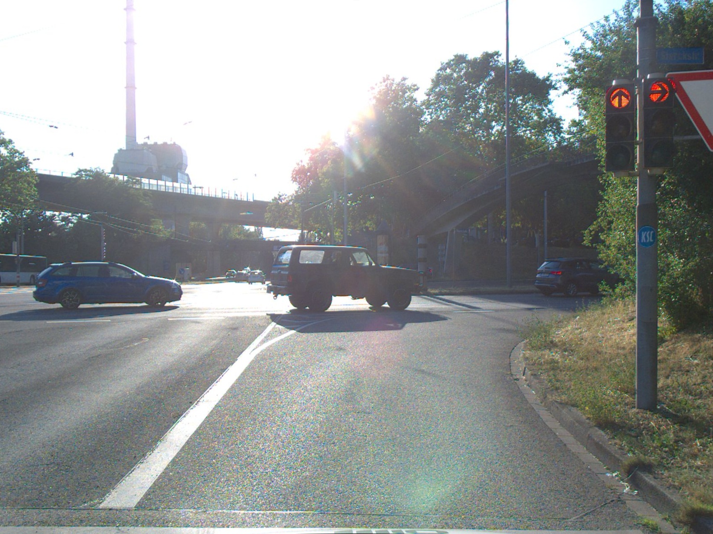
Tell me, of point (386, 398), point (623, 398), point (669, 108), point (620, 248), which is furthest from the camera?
point (620, 248)

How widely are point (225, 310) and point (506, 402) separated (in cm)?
1554

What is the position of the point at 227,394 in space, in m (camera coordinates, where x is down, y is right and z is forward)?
(1.40, -1.49, 8.35)

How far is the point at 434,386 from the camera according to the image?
29.8 ft

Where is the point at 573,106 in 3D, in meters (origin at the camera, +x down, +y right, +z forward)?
(-2.67, 3.79, 12.56)

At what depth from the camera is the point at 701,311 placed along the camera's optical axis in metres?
11.1

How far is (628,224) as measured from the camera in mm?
12625

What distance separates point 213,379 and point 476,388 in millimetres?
3381

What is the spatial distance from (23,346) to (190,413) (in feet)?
23.4

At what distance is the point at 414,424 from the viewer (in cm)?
670

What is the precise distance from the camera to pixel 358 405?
7.75 metres

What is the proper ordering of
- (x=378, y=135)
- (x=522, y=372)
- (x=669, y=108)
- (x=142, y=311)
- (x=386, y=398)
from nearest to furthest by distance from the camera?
(x=669, y=108) → (x=386, y=398) → (x=522, y=372) → (x=142, y=311) → (x=378, y=135)

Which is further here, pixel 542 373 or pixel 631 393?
pixel 542 373

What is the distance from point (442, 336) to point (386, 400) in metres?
7.14

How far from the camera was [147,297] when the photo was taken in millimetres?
23598

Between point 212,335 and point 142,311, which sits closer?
point 212,335

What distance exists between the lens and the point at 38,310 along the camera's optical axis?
22.9 m

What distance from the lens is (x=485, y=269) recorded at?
72.8m

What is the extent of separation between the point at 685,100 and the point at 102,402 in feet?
22.0

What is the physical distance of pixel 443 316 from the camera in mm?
20056

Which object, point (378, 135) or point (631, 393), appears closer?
point (631, 393)

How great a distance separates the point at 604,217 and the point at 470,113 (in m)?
63.3

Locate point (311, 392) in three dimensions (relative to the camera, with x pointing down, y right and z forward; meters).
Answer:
(1.40, -0.53, 8.44)
